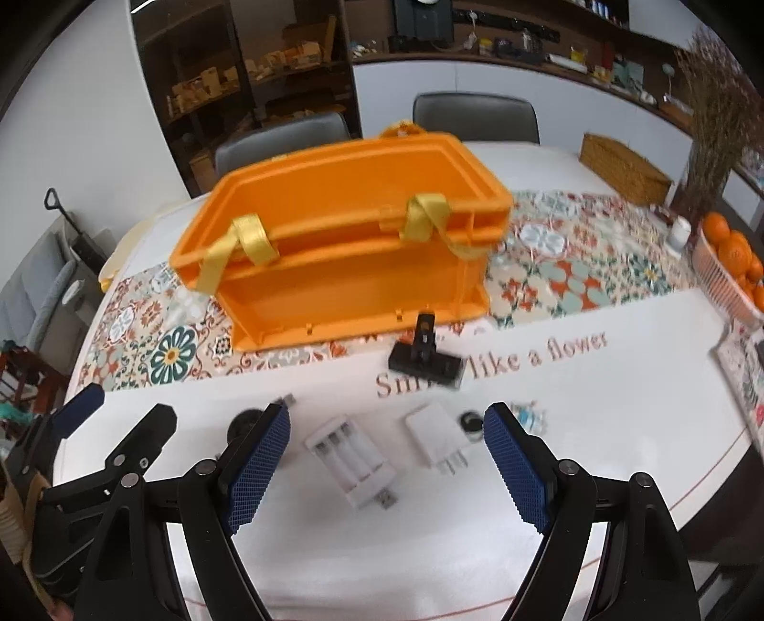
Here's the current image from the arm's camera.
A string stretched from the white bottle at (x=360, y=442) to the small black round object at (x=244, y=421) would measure 0.110 m.
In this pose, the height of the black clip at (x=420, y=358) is 0.048 m.
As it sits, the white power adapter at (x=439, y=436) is 0.023 m tall.
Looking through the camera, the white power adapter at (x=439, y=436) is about 0.223 m away.
